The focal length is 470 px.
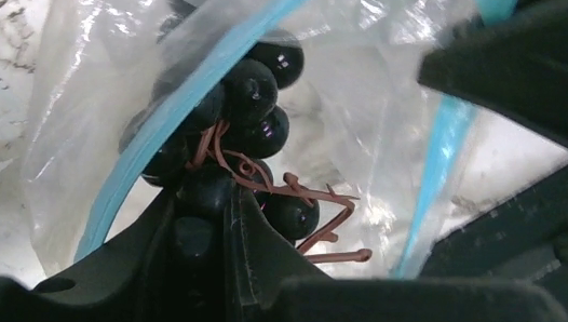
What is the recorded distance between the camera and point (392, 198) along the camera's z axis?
0.276 metres

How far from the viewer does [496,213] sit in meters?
0.301

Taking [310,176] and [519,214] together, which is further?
[519,214]

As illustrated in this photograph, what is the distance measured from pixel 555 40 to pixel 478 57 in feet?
0.072

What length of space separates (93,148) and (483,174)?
8.58 inches

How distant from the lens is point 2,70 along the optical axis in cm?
19.1

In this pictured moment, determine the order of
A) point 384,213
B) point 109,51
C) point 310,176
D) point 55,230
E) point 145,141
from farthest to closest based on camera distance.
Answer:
point 384,213 > point 310,176 > point 55,230 > point 109,51 > point 145,141

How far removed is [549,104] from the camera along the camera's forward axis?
0.156 metres

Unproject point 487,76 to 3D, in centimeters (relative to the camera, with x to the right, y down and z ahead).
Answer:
(6.6, -2.8, 16.2)

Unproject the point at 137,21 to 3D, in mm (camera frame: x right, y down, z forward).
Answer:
(-65, -62, 198)

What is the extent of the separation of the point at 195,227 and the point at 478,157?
214mm

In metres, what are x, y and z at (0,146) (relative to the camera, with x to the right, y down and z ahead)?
(-0.132, -0.006, 0.202)

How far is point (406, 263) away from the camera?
29.7cm

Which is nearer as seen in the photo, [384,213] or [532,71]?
[532,71]

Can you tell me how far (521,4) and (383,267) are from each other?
6.99 inches

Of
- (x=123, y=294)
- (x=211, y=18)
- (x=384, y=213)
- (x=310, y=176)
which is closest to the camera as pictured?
(x=123, y=294)

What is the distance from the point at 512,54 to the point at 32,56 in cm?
18.6

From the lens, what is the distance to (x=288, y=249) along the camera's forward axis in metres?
0.095

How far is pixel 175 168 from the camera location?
126 mm

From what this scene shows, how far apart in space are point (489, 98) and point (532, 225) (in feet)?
0.589

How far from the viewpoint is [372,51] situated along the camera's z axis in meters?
0.238

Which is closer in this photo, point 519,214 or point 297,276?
point 297,276

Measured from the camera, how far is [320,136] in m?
0.248
